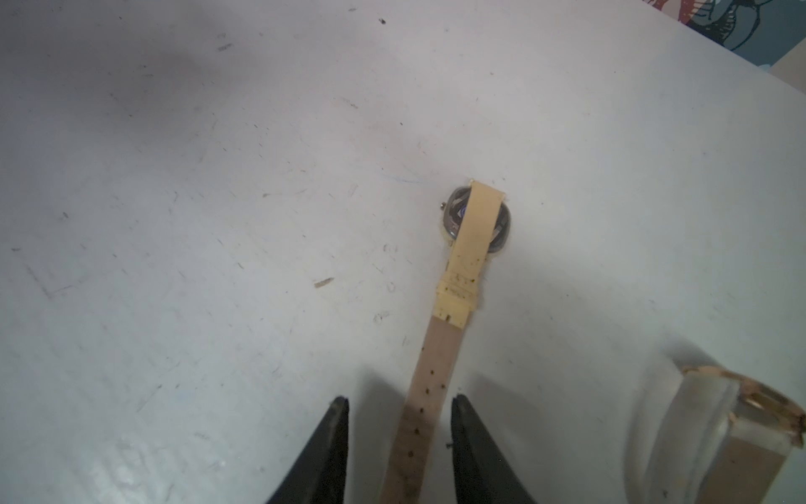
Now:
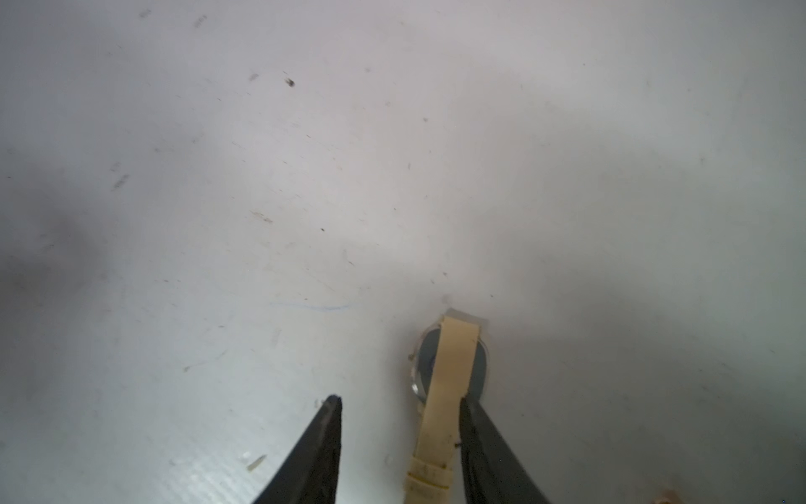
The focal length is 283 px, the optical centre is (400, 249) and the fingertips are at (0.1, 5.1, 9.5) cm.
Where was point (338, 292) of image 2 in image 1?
[411, 170]
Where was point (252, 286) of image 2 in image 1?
[335, 148]
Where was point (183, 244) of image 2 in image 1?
[276, 104]
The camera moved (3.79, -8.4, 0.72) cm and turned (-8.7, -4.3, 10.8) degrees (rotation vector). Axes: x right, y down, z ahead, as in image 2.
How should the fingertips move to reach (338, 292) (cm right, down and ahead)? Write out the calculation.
In image 1: (411, 170)
Lens distortion: small
With the camera's turn undone = (411, 170) rotated by (8.7, 4.3, -10.8) degrees = (413, 118)
Parallax in y = 118 - 292 = -174 px
Pixels from centre = 118 - 249 = -131 px
Depth = (focal length * move down - pixels from centre * move ahead) / parallax = (283 * (-8.4) - (-131) * 0.72) / (-174) = (-2377.2 - (-94.32)) / (-174) = -2282.88 / (-174) = 13.1 cm
Right of the camera = (x - centre x) * depth / focal length = (338 - 400) * 13.1 / 283 = -2.9 cm
Down from the camera = (y - centre y) * depth / focal length = (292 - 249) * 13.1 / 283 = 2.0 cm
From the fingertips = (right, down, depth) - fingertips = (-2.9, 2.0, 13.1) - (0.1, 5.1, 9.5) = (-3.0, -3.1, 3.6) cm
Would the fingertips close on that exact spot? no
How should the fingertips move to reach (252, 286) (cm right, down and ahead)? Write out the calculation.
In image 1: (335, 148)
Lens distortion: small
With the camera's turn undone = (335, 148) rotated by (8.7, 4.3, -10.8) degrees = (331, 112)
Parallax in y = 112 - 286 = -174 px
Pixels from centre = 112 - 249 = -137 px
Depth = (focal length * move down - pixels from centre * move ahead) / parallax = (283 * (-8.4) - (-137) * 0.72) / (-174) = (-2377.2 - (-98.64)) / (-174) = -2278.56 / (-174) = 13.1 cm
Right of the camera = (x - centre x) * depth / focal length = (252 - 400) * 13.1 / 283 = -6.9 cm
Down from the camera = (y - centre y) * depth / focal length = (286 - 249) * 13.1 / 283 = 1.7 cm
From the fingertips = (right, down, depth) - fingertips = (-6.9, 1.7, 13.1) - (0.1, 5.1, 9.5) = (-7.0, -3.4, 3.6) cm
Would the fingertips close on that exact spot? no
